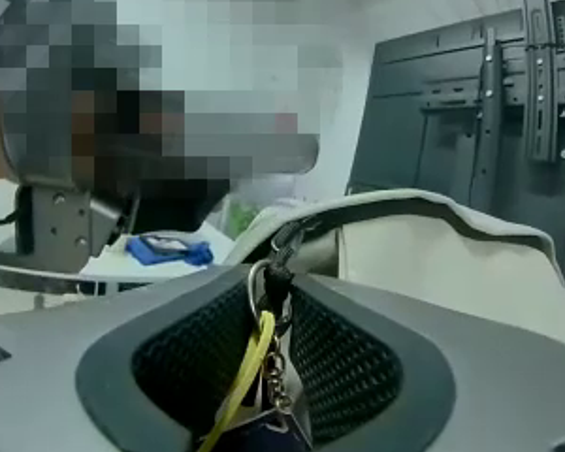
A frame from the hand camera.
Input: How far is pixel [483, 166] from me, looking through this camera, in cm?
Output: I'd say 56.9 cm.
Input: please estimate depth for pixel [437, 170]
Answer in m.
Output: I'd estimate 0.789 m.
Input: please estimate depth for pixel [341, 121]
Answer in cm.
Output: The depth is 257.7 cm.
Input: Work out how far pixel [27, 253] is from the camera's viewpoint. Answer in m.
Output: I'd say 0.110 m.
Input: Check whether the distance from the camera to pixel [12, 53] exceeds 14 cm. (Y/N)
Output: N
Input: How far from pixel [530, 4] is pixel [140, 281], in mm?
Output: Estimated: 1248 mm.
